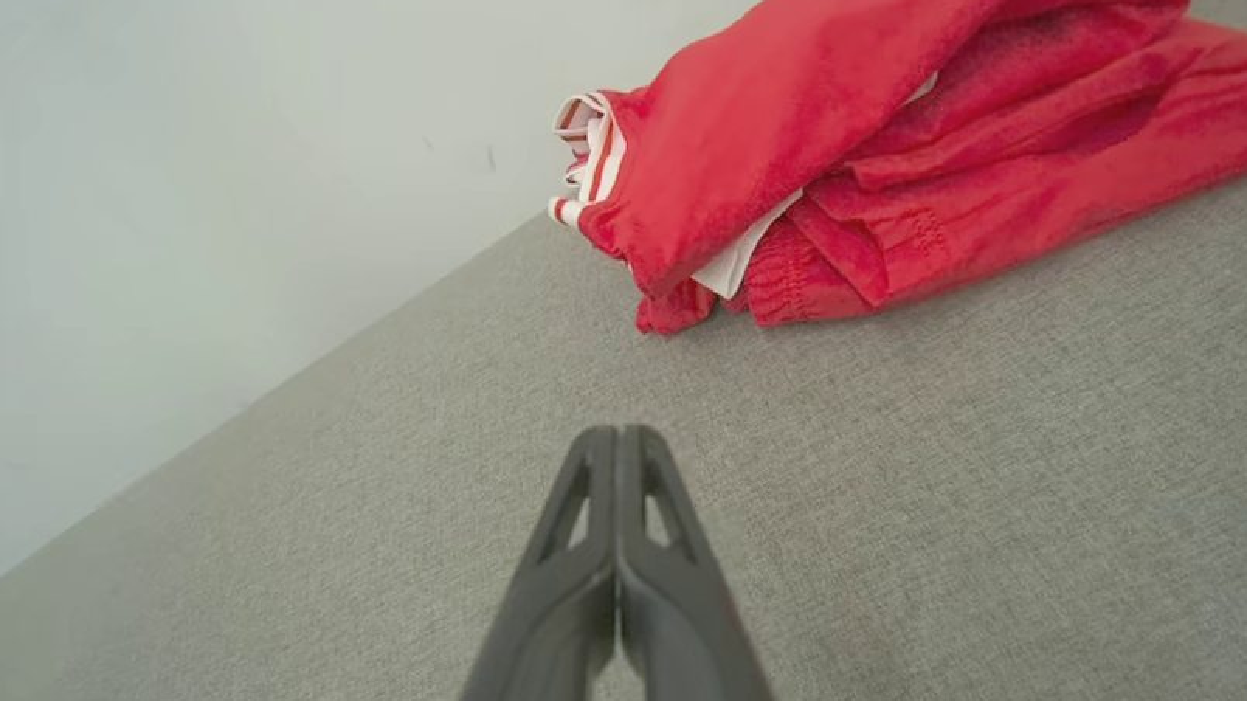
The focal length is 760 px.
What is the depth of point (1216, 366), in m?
0.183
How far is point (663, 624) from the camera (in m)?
0.074
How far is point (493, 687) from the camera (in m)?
0.065
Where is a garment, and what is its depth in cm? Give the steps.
Location: (925, 123)
Edges: (593, 244), (1191, 6)
Apparent span = sqrt((1191 - 593)^2 + (244 - 6)^2) = 644 px
Actual span: about 19.8 cm
Distance from the camera = focal length * actual span / apparent span = 760 * 19.8 / 644 = 23.4 cm
